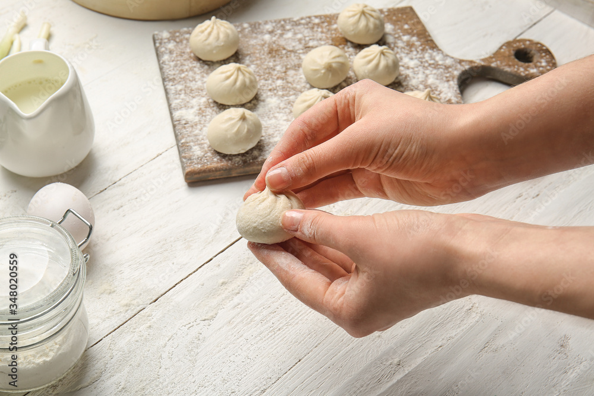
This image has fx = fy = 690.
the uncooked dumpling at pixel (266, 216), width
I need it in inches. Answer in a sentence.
Edge to edge, the uncooked dumpling at pixel (266, 216) spans 1.9 in.

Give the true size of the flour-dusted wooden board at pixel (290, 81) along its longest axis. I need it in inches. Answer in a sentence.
Tip to tip, the flour-dusted wooden board at pixel (290, 81) measures about 14.5 in.

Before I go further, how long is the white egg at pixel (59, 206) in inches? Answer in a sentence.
The length of the white egg at pixel (59, 206) is about 2.0 in.

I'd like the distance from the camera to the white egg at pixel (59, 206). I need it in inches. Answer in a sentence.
The image puts the white egg at pixel (59, 206) at a depth of 20.3 in.

